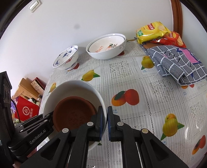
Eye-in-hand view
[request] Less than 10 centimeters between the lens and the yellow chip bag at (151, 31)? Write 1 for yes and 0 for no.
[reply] 0
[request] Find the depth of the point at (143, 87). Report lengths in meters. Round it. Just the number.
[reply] 0.23
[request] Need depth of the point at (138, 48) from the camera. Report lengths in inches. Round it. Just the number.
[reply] 13
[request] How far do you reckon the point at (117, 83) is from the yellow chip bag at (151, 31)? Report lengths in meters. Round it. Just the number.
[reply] 0.30
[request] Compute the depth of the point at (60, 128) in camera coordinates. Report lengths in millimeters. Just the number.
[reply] 99
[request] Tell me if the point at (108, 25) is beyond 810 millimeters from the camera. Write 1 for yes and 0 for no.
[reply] 0
